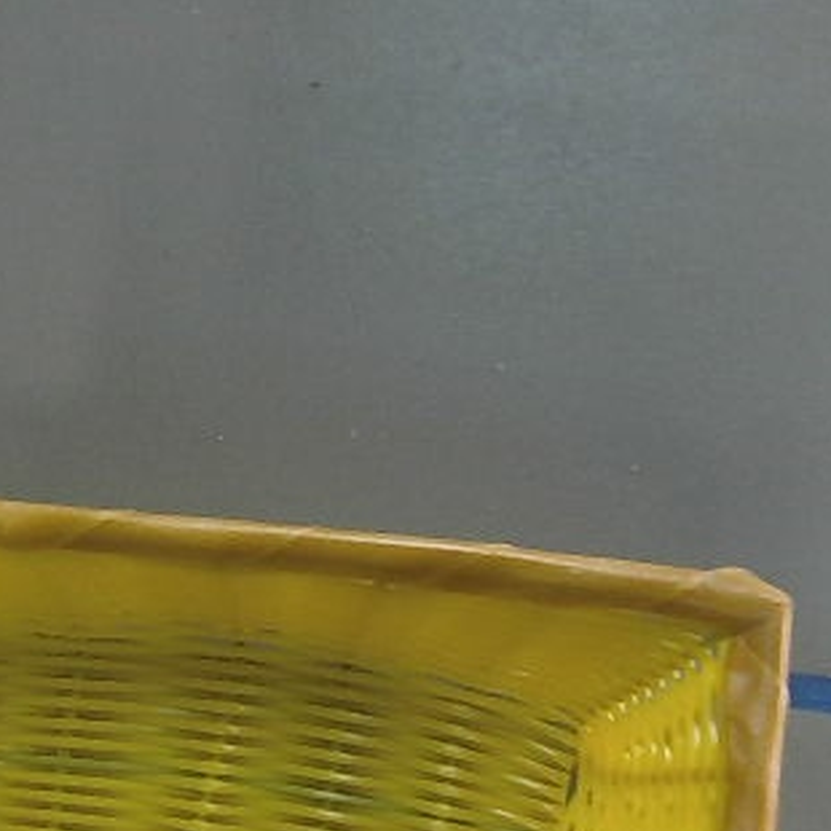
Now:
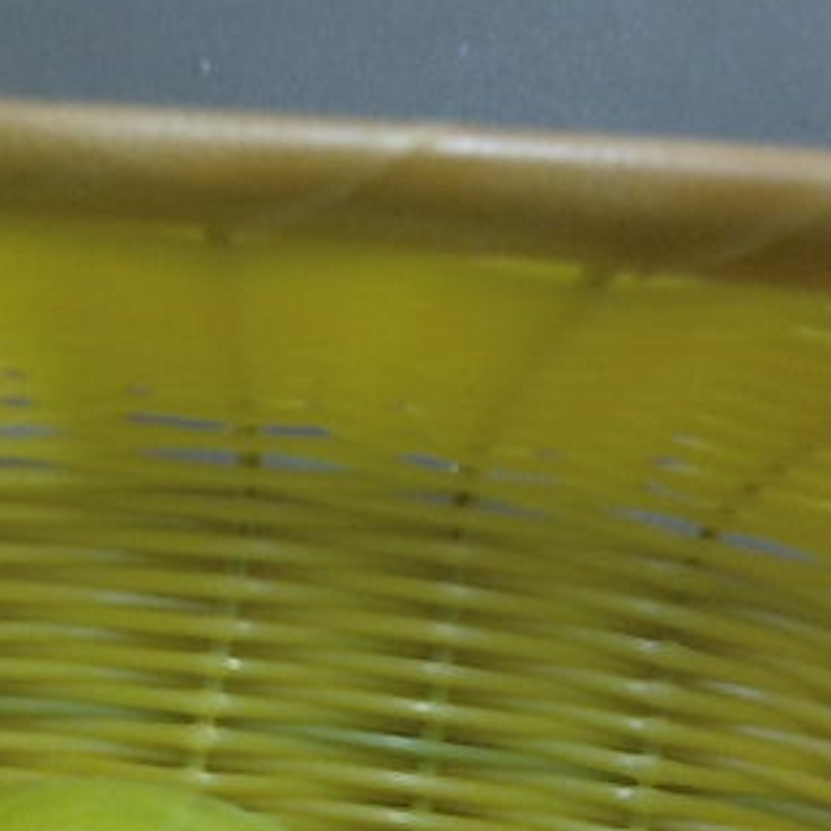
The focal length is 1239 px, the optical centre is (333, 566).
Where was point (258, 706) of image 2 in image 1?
[240, 770]
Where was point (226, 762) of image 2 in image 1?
[221, 799]
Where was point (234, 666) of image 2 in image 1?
[228, 749]
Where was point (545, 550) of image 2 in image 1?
[391, 694]
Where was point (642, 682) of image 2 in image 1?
[441, 765]
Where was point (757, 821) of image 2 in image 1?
out of view
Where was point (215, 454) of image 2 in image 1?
[222, 640]
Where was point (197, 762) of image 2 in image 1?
[206, 798]
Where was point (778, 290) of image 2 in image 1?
[459, 593]
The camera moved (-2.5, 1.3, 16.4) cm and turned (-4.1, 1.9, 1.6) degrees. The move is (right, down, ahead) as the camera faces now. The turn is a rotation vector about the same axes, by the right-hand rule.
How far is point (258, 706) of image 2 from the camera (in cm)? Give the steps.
In image 1: (240, 770)
Lens distortion: small
Without the rotation = (240, 770) rotated by (4.1, -1.9, -1.6) degrees = (204, 683)
Shift in x = 204 − 258 = -54 px
Pixels from centre = 204 − 333 = -129 px
Depth = (focal length × move right − pixels from centre × move ahead) / shift = (1239 × (-2.5) − (-129) × 16.4) / (-54) = (-3097.5 − (-2115.6)) / (-54) = -981.9 / (-54) = 18.2 cm
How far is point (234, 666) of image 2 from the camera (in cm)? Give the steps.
In image 1: (228, 749)
Lens distortion: small
Without the rotation = (228, 749) rotated by (4.1, -1.9, -1.6) degrees = (191, 663)
Shift in x = 191 − 234 = -43 px
Pixels from centre = 191 − 333 = -142 px
Depth = (focal length × move right − pixels from centre × move ahead) / shift = (1239 × (-2.5) − (-142) × 16.4) / (-43) = (-3097.5 − (-2328.8)) / (-43) = -768.7 / (-43) = 17.9 cm
